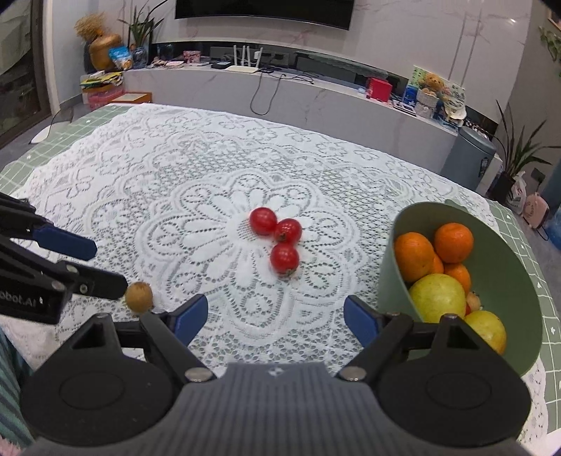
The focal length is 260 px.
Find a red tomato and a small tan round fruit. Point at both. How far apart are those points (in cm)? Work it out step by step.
Red tomato: at (262, 217), depth ≈ 28.1 cm
Small tan round fruit: at (139, 300), depth ≈ 19.5 cm
Gap in the image plane ≈ 12.4 cm
Depth gap = 28.1 - 19.5 = 8.6 cm
Straight-line distance = √(gap in the image plane² + depth gap²) = √(12.4² + 8.6²) = 15.1 cm
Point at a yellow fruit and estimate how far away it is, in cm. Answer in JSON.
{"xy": [437, 295], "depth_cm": 18.8}
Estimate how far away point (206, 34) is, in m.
1.441
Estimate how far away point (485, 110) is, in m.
1.210
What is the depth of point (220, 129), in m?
0.483
